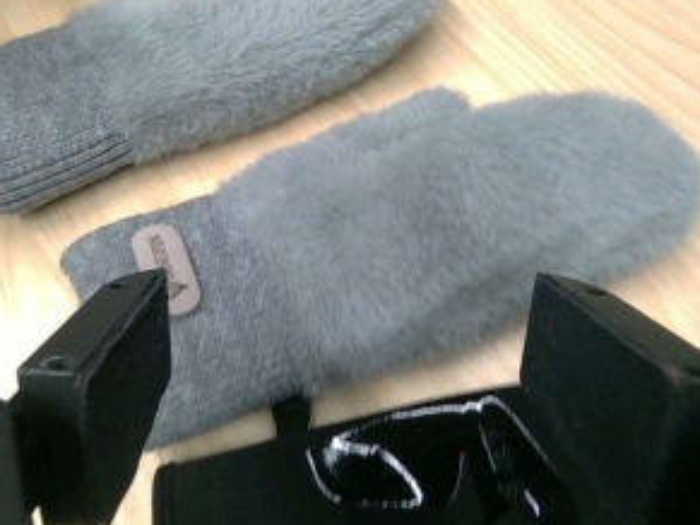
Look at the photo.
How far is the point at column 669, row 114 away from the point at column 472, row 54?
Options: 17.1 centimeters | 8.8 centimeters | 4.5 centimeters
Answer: 8.8 centimeters
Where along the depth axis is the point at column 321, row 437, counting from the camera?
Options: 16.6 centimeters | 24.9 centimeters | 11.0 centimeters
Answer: 16.6 centimeters
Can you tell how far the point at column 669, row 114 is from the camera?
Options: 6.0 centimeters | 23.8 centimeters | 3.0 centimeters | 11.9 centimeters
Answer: 23.8 centimeters
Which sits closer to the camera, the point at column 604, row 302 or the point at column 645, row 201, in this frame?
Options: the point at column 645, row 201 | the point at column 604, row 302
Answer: the point at column 604, row 302
